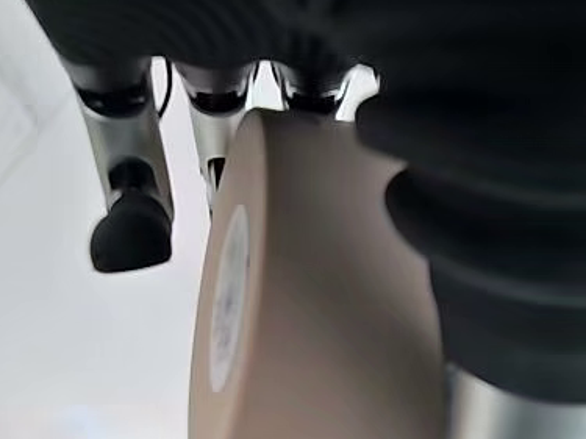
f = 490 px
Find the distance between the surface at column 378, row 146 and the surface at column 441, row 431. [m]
around 0.053 meters
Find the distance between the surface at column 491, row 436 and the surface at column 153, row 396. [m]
around 0.809 meters
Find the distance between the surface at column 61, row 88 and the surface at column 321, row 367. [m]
around 0.996 meters
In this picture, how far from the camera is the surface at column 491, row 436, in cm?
around 6.8 centimeters
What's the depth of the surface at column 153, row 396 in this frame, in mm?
around 784 millimeters
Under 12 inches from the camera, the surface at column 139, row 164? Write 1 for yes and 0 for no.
1
